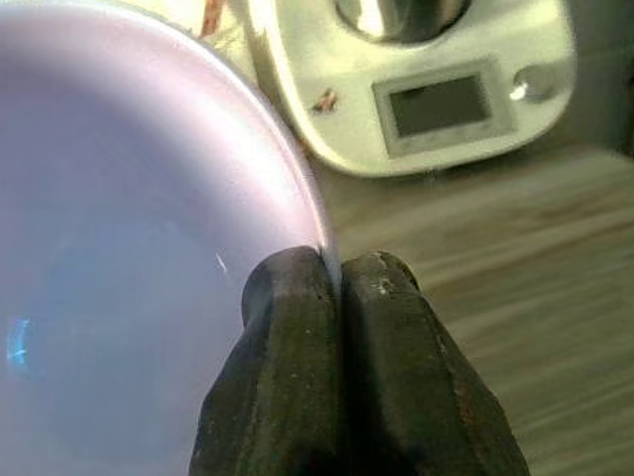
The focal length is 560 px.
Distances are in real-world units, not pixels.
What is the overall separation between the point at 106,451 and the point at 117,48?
0.314ft

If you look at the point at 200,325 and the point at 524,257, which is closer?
the point at 200,325

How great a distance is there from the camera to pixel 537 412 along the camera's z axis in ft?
0.94

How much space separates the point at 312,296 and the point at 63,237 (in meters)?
0.09

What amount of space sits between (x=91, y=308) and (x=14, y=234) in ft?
0.09

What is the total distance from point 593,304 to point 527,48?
0.32 metres

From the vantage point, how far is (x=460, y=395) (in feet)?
0.21

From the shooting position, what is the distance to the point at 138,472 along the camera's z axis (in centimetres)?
13.2

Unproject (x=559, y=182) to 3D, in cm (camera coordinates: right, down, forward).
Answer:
(21.7, -5.0, 52.6)

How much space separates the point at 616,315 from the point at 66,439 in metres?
0.32

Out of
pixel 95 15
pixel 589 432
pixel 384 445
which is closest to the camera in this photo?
pixel 384 445

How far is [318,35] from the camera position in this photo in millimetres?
600

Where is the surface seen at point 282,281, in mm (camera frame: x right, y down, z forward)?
(-5, 6, 80)

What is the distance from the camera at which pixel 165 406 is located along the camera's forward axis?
0.13 m

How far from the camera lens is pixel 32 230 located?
137 millimetres

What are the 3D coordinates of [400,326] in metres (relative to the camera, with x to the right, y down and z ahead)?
(0.010, 0.011, 0.072)

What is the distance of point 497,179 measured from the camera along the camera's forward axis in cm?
55.6

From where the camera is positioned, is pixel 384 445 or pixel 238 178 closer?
pixel 384 445

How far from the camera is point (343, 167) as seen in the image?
1.829 feet

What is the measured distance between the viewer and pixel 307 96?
0.58 metres

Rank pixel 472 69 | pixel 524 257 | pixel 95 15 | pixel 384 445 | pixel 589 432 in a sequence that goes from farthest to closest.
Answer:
pixel 472 69 → pixel 524 257 → pixel 589 432 → pixel 95 15 → pixel 384 445

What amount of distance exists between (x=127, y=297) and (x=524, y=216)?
0.41 metres

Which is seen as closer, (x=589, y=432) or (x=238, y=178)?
(x=238, y=178)
